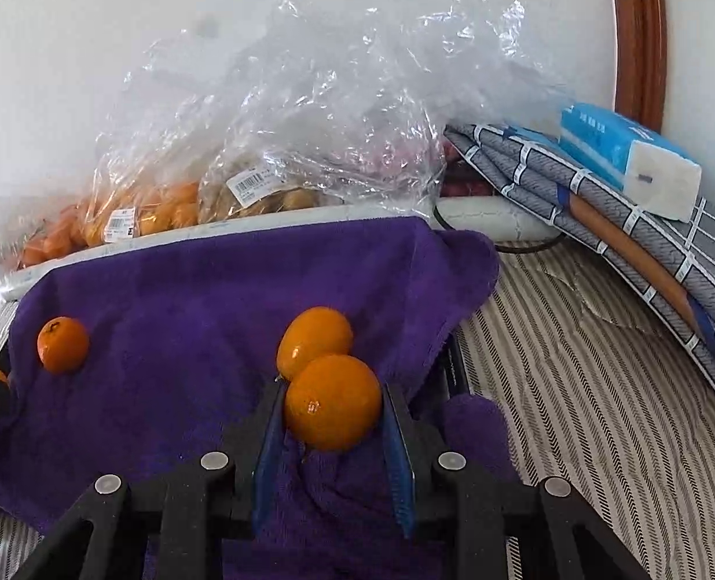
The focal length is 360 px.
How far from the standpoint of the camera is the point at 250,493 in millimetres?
63

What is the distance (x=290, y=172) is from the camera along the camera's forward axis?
0.255m

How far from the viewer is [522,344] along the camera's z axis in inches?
7.30

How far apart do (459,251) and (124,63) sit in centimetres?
40.5

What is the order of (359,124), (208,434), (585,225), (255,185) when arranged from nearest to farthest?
(208,434) < (585,225) < (359,124) < (255,185)

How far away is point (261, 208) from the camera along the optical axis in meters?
0.278

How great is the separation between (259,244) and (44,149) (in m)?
0.399

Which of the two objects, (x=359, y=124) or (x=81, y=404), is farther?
(x=359, y=124)

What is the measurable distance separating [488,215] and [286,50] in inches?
8.95

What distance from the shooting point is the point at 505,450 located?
0.367 feet

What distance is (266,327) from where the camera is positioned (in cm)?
20.3

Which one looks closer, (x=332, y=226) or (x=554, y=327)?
(x=554, y=327)

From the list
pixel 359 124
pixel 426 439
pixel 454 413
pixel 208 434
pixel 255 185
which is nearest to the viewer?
pixel 426 439

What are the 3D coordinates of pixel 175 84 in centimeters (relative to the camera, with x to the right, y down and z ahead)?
(-18.6, -22.0, 29.4)

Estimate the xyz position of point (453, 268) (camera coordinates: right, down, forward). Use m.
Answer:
(0.052, -0.012, 0.188)

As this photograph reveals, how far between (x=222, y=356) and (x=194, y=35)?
1.102ft

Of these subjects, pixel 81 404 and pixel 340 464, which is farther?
pixel 81 404

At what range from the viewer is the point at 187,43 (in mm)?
281

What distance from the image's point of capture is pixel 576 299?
0.206 m

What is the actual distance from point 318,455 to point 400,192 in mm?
170

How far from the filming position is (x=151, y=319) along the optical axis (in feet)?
0.720

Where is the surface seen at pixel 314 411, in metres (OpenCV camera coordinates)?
(-0.013, 0.037, 0.103)

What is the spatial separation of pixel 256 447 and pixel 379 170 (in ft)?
0.692
